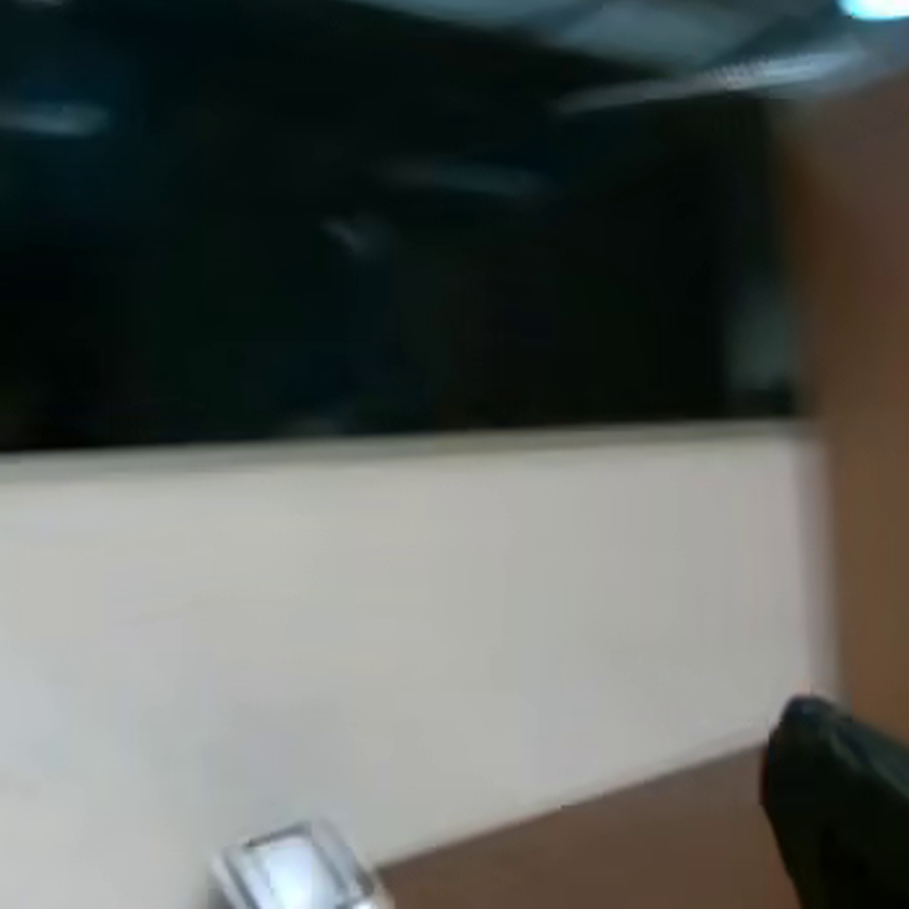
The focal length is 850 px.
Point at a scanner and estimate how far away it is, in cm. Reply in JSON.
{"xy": [289, 868], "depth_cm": 59.6}
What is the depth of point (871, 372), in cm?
96.3
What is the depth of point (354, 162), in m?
0.72
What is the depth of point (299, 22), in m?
0.70
